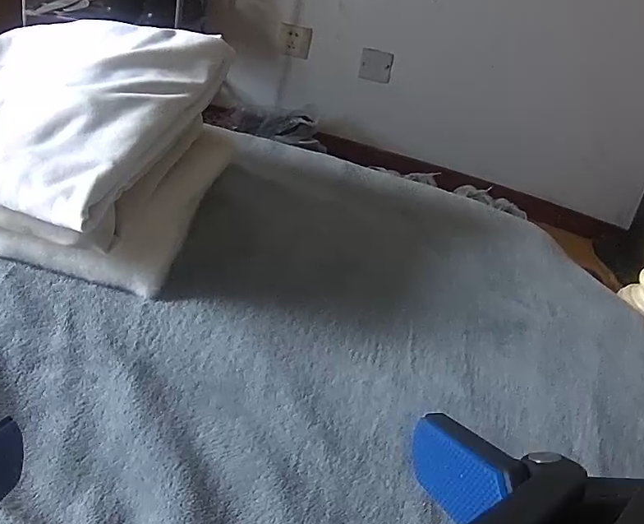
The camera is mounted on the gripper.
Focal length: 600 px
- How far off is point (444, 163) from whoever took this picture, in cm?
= 177.7
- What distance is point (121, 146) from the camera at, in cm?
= 41.6
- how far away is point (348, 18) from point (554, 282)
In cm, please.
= 113.1
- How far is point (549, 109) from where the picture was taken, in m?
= 1.631
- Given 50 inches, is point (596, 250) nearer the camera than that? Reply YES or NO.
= NO
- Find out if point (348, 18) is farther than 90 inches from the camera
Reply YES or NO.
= NO
